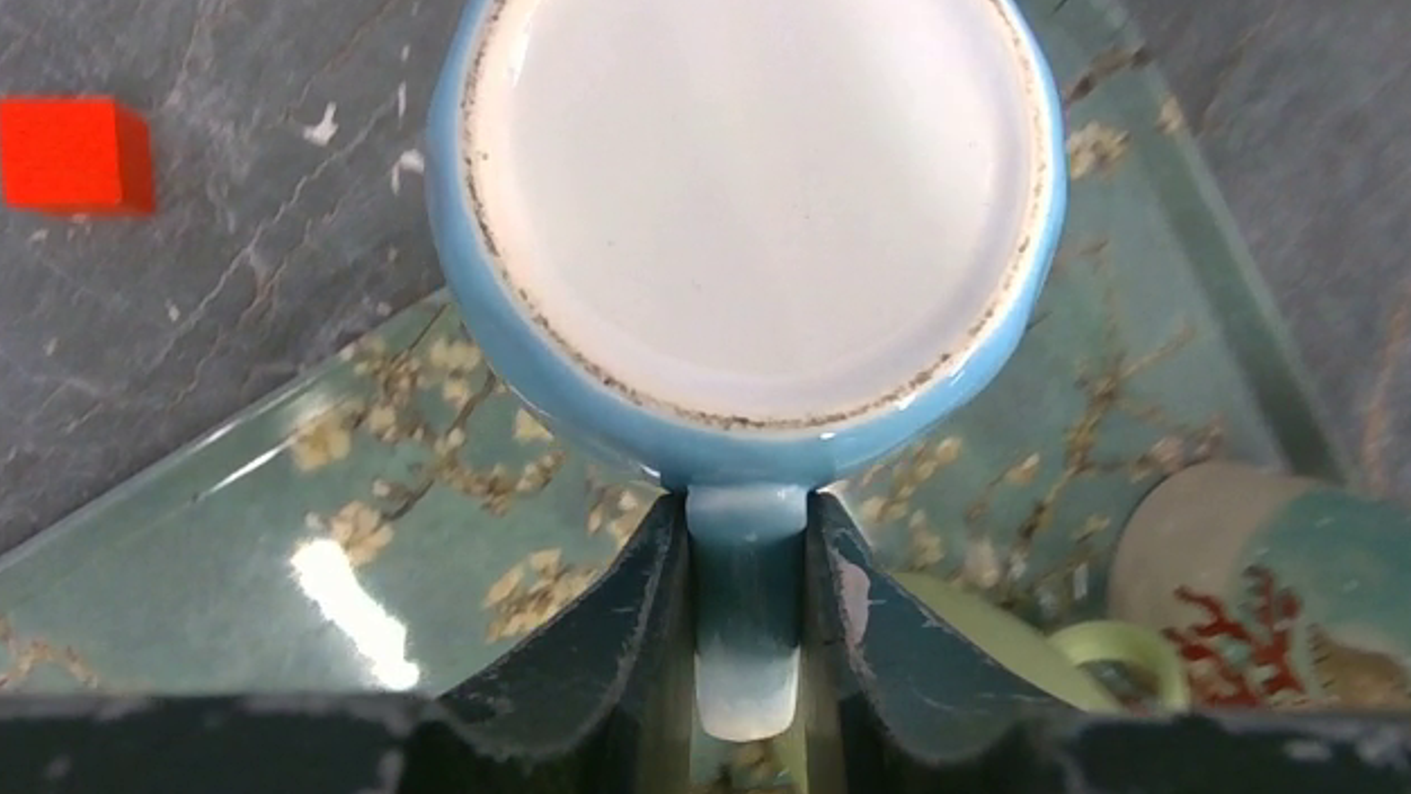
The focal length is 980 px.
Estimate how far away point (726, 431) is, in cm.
11.2
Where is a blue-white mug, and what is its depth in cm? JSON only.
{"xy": [749, 116], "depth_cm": 11.6}
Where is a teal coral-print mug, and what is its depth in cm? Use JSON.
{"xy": [1326, 596], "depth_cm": 26.2}
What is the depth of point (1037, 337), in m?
0.325
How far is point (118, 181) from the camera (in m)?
0.234
